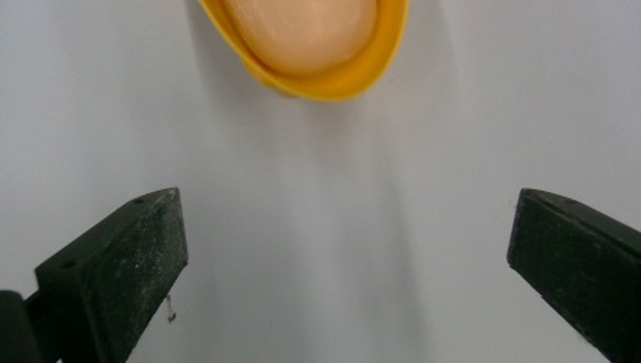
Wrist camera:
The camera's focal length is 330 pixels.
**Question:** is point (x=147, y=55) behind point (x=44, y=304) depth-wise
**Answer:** Yes.

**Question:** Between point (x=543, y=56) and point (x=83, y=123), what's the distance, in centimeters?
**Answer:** 23.5 centimetres.

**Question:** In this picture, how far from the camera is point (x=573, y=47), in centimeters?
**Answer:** 16.6 centimetres.

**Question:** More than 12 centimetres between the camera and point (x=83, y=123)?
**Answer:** Yes.

